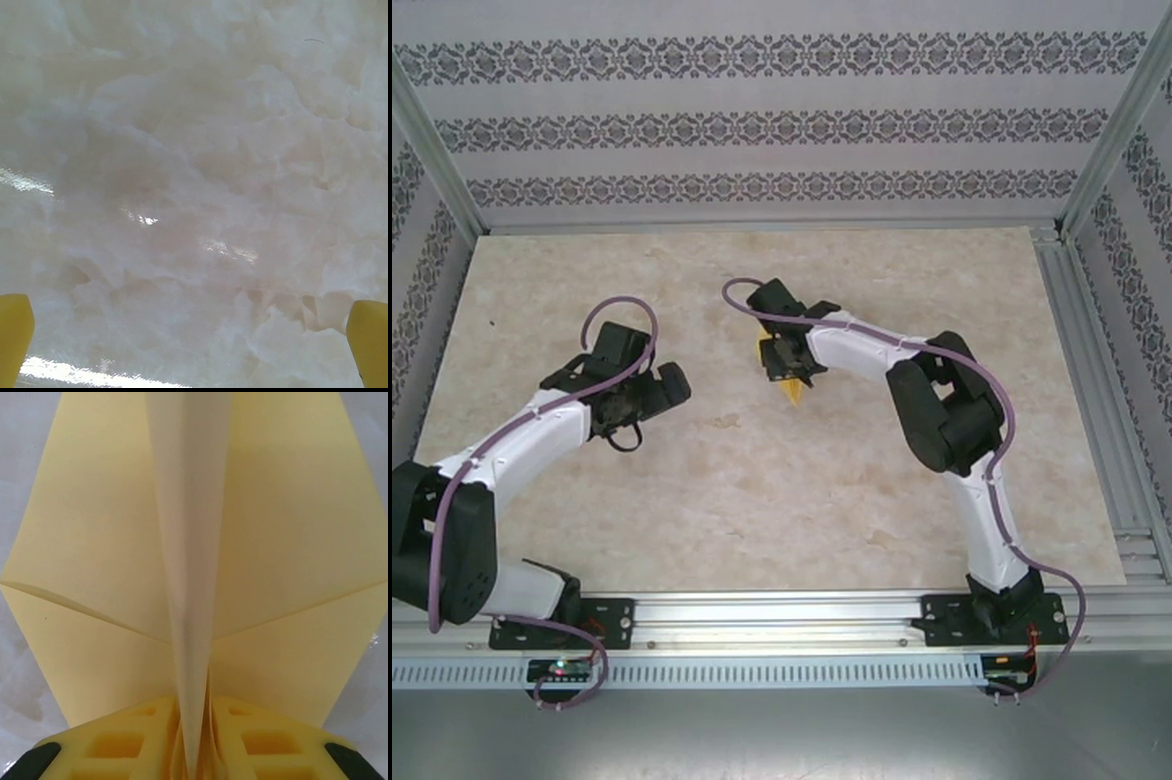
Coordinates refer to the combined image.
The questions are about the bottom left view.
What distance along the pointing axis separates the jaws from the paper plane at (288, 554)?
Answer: 0.8 inches.
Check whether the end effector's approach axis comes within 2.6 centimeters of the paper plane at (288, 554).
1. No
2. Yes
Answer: 1.
